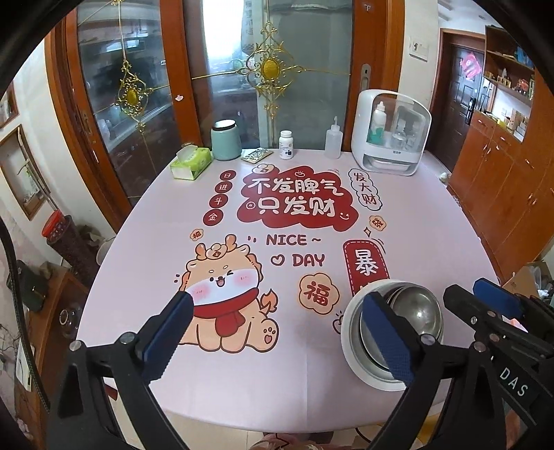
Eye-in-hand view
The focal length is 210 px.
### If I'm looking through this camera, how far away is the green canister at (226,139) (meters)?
0.697 m

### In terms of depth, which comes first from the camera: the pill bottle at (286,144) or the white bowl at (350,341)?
the white bowl

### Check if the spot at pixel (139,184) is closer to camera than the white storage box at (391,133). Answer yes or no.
no

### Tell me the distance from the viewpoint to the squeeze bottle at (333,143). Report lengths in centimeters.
71.1 cm

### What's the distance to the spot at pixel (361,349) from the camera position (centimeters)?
31.8 cm

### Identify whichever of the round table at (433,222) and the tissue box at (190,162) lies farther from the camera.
the tissue box

